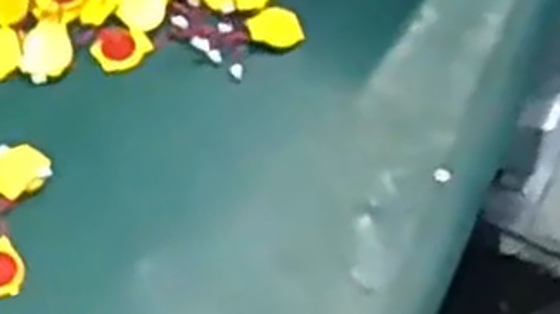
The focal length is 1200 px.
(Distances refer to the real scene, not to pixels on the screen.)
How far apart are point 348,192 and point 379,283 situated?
4.5cm

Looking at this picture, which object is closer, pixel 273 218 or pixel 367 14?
pixel 273 218

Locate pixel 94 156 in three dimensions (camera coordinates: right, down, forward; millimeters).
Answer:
(-77, 0, 495)

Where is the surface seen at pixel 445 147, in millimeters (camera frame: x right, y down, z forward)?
(70, -4, 513)

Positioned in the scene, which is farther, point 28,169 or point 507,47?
point 507,47

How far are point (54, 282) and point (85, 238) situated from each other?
0.076ft

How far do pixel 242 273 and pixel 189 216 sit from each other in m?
0.03

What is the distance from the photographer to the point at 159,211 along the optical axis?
49.3cm

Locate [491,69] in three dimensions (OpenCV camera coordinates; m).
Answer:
(0.093, -0.038, 0.532)

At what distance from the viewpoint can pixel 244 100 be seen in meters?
0.52

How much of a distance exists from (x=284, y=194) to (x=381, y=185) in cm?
4.1

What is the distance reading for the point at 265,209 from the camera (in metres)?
0.50

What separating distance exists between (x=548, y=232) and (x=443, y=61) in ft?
0.68

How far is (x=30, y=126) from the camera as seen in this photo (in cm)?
49.6

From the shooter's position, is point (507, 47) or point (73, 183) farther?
point (507, 47)

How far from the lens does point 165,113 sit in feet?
1.68

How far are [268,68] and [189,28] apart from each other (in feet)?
0.13

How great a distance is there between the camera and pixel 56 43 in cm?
51.2

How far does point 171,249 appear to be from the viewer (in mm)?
487

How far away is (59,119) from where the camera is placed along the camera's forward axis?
50.0cm

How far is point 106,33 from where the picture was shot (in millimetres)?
524
